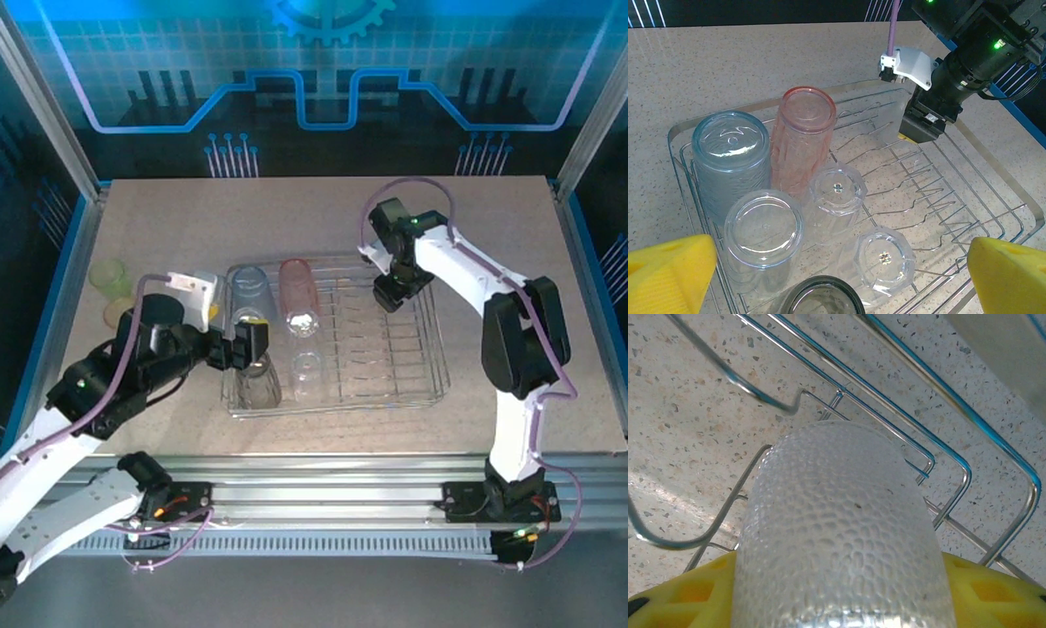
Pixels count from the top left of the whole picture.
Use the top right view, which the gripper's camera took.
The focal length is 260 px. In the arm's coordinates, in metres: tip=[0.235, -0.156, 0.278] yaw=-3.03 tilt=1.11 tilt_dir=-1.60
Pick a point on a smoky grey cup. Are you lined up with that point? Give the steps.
Smoky grey cup: pixel (821, 298)
Going straight down, the gripper lands at: (799, 289)
Offset right in the picture ~ 0.016 m
Offset up in the picture ~ -0.004 m
Picture right, in the arm's axes = (cos(yaw), sin(yaw)) = (cos(-3.03), sin(-3.03)) = (-0.994, -0.111)
Picture up, in the arm's axes = (-sin(yaw), cos(yaw)) = (0.111, -0.994)
Move = offset right * picture right + offset up * picture up = 0.016 * (-0.994, -0.111) + (-0.004) * (0.111, -0.994) = (-0.016, 0.002) m
Goal = tip + move = (0.235, -0.156) + (-0.016, 0.002) = (0.219, -0.154) m
Distance to move = sqrt((-0.016)**2 + 0.002**2) = 0.016 m
Lined up (within 0.02 m)? 0.016 < 0.02, so yes
